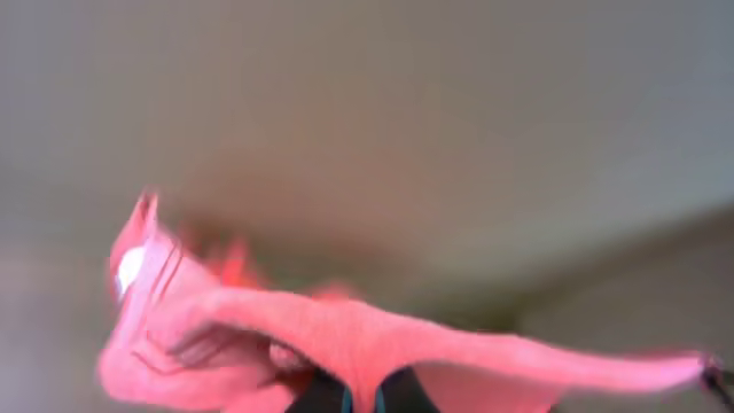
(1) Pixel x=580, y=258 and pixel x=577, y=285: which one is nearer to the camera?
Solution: Pixel x=580, y=258.
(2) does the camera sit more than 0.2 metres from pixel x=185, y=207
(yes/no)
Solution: Yes.
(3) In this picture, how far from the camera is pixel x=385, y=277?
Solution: 0.739 metres.
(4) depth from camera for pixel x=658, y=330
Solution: 0.814 metres.
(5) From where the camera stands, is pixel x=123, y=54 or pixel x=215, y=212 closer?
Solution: Pixel x=123, y=54.
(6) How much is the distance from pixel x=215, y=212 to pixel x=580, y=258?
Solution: 0.727 metres.
